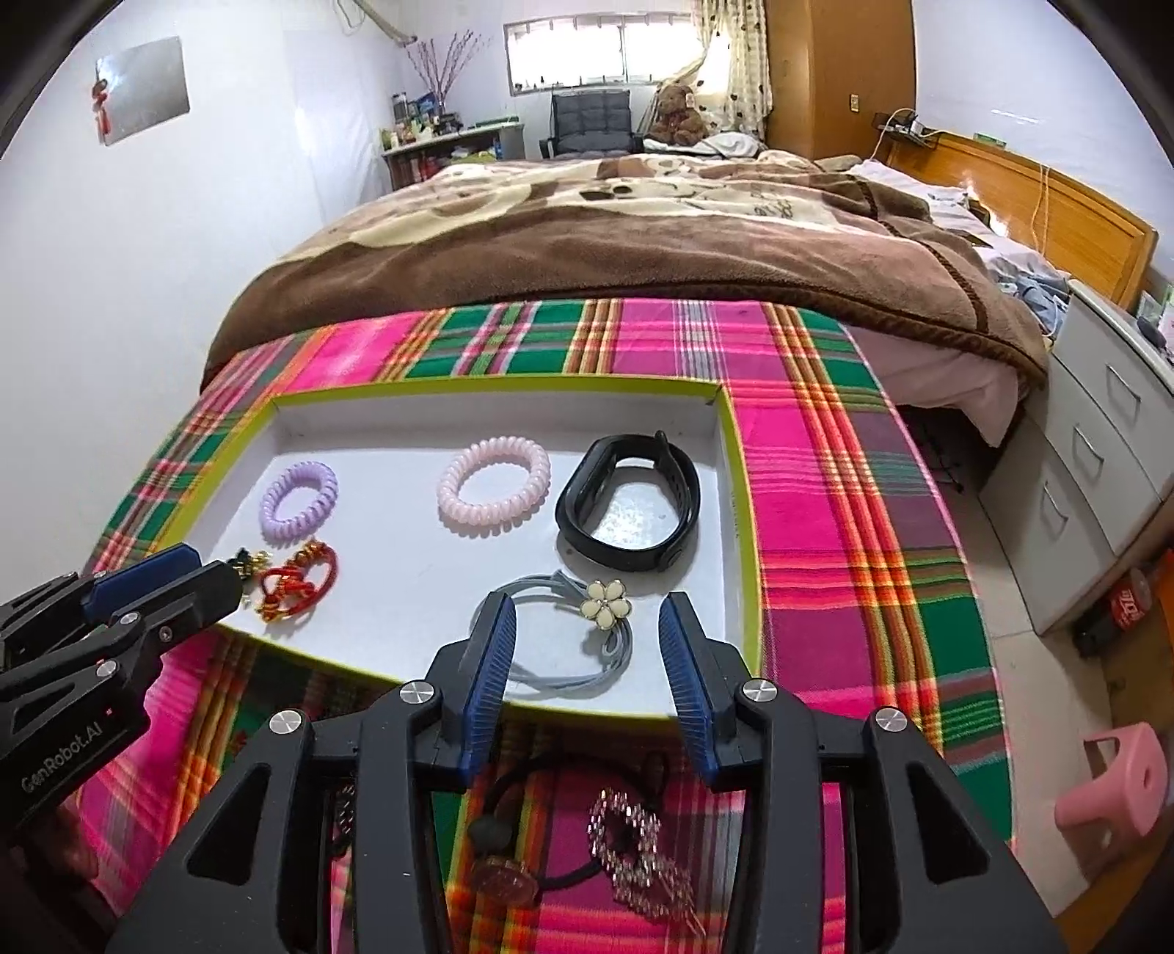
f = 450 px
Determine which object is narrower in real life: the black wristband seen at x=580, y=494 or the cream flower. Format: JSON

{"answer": "cream flower"}

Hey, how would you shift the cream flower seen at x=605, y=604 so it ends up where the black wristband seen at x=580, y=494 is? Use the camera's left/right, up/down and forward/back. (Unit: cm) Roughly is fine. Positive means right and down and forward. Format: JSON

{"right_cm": -1, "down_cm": -4, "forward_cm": 3}

